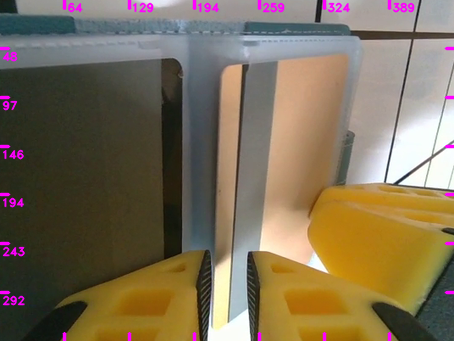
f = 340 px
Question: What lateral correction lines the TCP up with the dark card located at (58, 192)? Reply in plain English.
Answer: Approximately 31 mm left.

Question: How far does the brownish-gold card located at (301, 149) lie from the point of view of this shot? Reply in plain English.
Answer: Maybe 108 mm.

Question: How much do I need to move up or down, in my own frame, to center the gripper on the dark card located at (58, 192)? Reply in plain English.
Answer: Roughly 38 mm up.

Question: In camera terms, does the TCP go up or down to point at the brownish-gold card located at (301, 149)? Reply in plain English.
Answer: Up, as the camera sees it.

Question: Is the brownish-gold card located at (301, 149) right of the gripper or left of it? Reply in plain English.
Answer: right

